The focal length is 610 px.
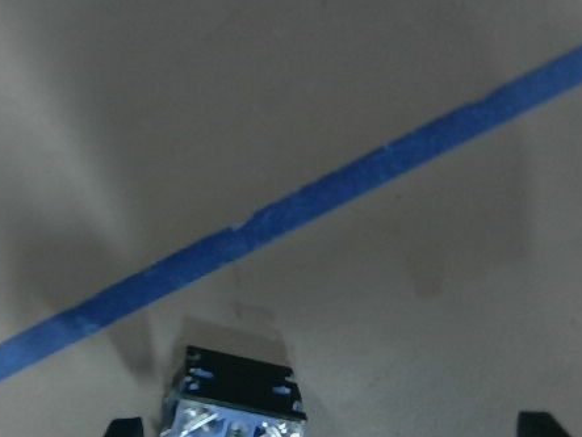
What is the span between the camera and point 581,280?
18.6 cm

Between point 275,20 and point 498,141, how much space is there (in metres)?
0.070

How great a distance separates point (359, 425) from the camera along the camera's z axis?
190 millimetres

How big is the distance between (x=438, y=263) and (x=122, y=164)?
94 mm

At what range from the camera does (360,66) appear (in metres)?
0.162

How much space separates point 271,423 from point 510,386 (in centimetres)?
8.3

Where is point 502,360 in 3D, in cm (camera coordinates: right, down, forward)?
(6.5, 4.4, 19.0)

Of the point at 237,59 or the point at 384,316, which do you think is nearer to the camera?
the point at 237,59

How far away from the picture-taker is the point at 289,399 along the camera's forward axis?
0.538 feet

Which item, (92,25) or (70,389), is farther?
(70,389)

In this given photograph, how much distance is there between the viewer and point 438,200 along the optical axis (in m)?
0.174

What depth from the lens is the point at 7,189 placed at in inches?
6.30

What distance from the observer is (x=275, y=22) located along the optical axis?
15.7 centimetres

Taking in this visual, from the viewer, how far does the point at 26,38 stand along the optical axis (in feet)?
0.497

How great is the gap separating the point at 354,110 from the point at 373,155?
1.4cm

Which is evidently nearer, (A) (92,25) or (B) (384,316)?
(A) (92,25)

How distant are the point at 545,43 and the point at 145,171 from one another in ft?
0.374

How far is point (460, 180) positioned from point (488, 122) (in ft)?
0.058

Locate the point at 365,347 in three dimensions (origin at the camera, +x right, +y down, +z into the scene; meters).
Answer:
(0.022, 0.038, 0.183)

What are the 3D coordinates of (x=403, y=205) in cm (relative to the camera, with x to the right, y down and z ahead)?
(3.2, -0.4, 17.3)

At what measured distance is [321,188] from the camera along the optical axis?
16.9cm
